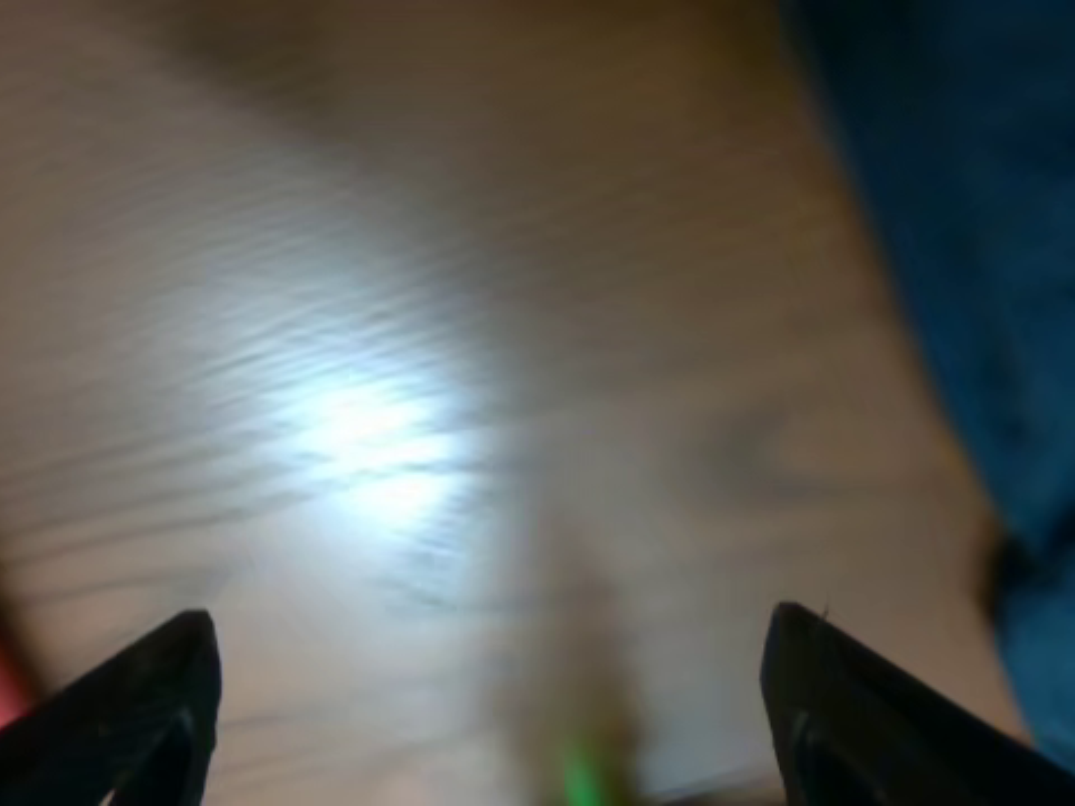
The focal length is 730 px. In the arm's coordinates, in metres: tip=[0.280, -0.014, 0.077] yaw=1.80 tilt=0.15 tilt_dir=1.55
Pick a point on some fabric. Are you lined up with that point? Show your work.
Fabric: at (1017, 108)
Spot straight below the gripper: (433, 375)
Error right in the image ~ 0.119 m
Error up in the image ~ 0.062 m
Image right, in the arm's axes = (cos(yaw), sin(yaw)) = (cos(1.80), sin(1.80)) = (-0.227, 0.974)
Image up, in the arm's axes = (-sin(yaw), cos(yaw)) = (-0.974, -0.227)
Move = error right * image right + error up * image up = 0.119 * (-0.227, 0.974) + 0.062 * (-0.974, -0.227) = (-0.087, 0.102) m
New position = tip + move = (0.280, -0.014) + (-0.087, 0.102) = (0.193, 0.088) m
Distance to move = sqrt((-0.087)**2 + 0.102**2) = 0.134 m
Lined up (within 0.02 m)? 0.134 >= 0.02, so no
